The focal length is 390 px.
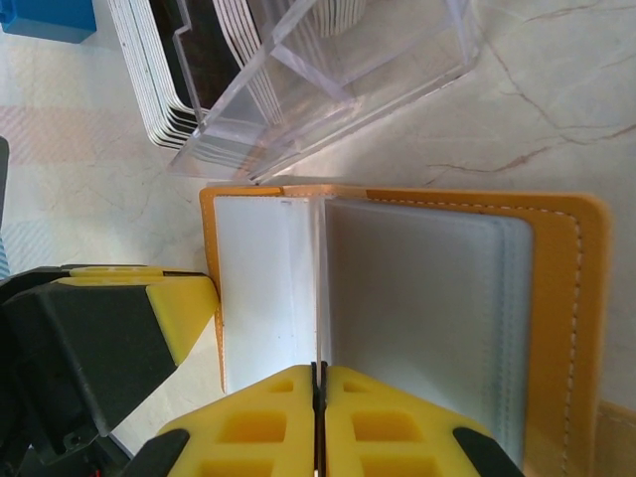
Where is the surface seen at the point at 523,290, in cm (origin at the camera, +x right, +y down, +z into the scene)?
(4.8, 1.2, 8.8)

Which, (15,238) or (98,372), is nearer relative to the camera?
(98,372)

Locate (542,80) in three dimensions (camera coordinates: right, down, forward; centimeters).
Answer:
(5.1, -3.6, 8.7)

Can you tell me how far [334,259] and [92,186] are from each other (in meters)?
0.23

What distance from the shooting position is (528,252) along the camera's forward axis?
87mm

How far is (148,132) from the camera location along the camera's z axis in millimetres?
95

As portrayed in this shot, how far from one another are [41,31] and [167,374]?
0.676ft

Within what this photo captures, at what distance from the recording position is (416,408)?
6.9 cm

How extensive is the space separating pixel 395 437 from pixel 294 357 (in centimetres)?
7.7

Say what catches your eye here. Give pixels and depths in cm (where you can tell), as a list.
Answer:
- clear box (417, 60)
- card holder (561, 299): 8.4 cm

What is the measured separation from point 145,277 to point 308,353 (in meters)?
0.08

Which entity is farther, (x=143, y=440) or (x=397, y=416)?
(x=143, y=440)

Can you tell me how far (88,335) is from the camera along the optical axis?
0.13 metres

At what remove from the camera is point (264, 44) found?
6.4cm

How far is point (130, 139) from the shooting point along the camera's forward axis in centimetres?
22.5

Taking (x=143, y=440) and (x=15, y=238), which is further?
(x=15, y=238)

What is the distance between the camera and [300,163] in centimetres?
14.0

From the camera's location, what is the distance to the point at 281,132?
0.11 metres
